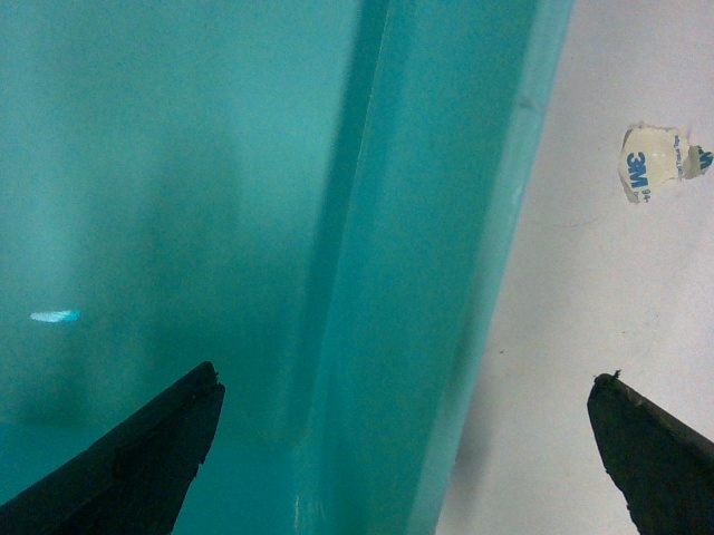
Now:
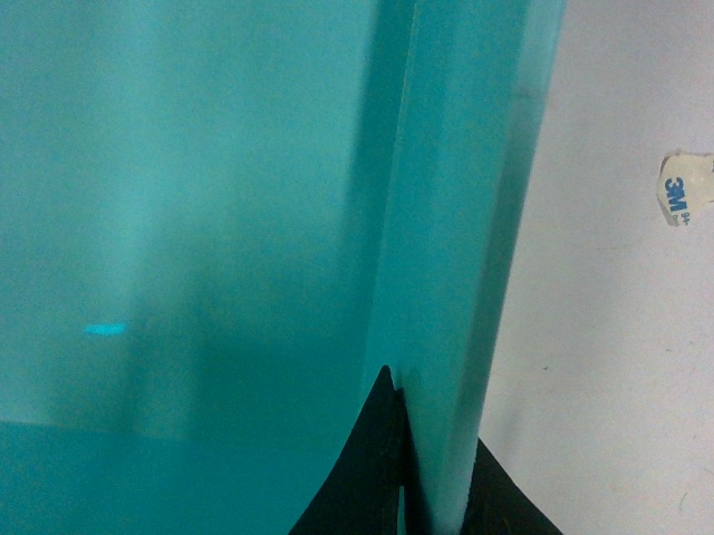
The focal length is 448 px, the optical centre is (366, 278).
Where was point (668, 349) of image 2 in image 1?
[624, 331]
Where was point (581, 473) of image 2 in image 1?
[535, 458]
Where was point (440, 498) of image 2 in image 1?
on the gripper
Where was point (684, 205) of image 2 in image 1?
[645, 182]
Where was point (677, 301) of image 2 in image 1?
[634, 282]
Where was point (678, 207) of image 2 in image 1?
[639, 184]
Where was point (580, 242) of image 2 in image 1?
[540, 218]
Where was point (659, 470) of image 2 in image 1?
hidden
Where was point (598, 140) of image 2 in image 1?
[561, 109]
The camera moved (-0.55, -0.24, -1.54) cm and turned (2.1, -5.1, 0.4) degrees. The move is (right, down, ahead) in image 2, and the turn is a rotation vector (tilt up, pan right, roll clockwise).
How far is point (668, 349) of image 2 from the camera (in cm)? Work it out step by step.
Same point in image 1: (624, 331)
Lens distortion: small
With the camera's turn undone = (624, 331) rotated by (-2.1, 5.1, -0.4) degrees = (682, 349)
Disparity in x = 682 - 668 = 14 px
Pixels from centre = 682 - 366 = 316 px
Depth = (focal length * move right - pixels from centre * move ahead) / disparity = (448 * (-0.55) - 316 * (-1.54)) / 14 = (-246.4 - (-486.64)) / 14 = 240.24 / 14 = 17.2 cm
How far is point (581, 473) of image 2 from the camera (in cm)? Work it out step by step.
Same point in image 1: (535, 458)
Lens distortion: small
With the camera's turn undone = (535, 458) rotated by (-2.1, 5.1, -0.4) degrees = (587, 484)
Disparity in y = 484 - 473 = 11 px
Pixels from centre = 484 - 278 = 206 px
Depth = (focal length * move down - pixels from centre * move ahead) / disparity = (448 * (-0.24) - 206 * (-1.54)) / 11 = (-107.52 - (-317.24)) / 11 = 209.72 / 11 = 19.1 cm
